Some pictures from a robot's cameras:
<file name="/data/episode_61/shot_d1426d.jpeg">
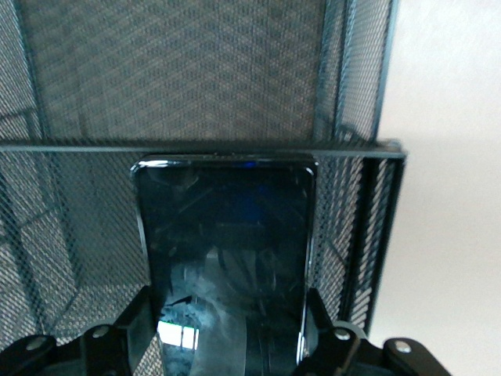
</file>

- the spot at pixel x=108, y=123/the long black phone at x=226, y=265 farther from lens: The spot at pixel x=108, y=123.
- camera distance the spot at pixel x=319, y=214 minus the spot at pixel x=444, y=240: -9.8 cm.
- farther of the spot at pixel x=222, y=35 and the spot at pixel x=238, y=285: The spot at pixel x=222, y=35.
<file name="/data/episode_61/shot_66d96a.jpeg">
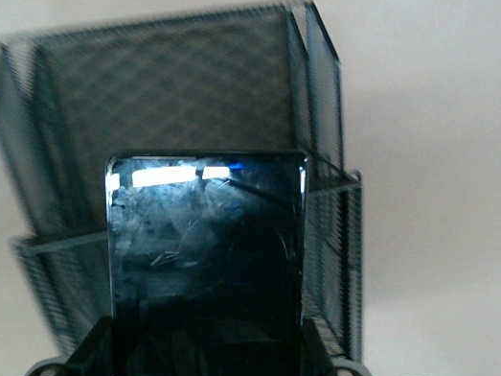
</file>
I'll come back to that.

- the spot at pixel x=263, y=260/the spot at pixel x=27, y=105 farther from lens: The spot at pixel x=27, y=105.
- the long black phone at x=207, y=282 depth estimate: 13.6 cm.
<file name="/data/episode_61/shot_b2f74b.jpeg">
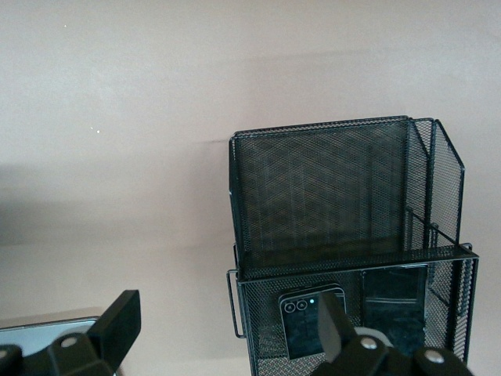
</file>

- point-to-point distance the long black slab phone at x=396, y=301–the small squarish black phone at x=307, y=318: 10.1 cm.
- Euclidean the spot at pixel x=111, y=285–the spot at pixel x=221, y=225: 20.6 cm.
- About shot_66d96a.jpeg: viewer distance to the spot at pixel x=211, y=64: 37.0 cm.
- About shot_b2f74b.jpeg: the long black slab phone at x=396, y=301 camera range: 33.4 cm.
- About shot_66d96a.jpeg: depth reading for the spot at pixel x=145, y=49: 35.3 cm.
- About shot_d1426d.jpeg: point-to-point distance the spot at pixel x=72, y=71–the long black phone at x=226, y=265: 21.8 cm.
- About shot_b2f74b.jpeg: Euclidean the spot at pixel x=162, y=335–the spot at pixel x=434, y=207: 45.6 cm.
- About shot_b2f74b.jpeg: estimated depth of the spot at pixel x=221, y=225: 45.5 cm.
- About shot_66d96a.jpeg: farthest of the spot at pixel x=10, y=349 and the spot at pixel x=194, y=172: The spot at pixel x=10, y=349.
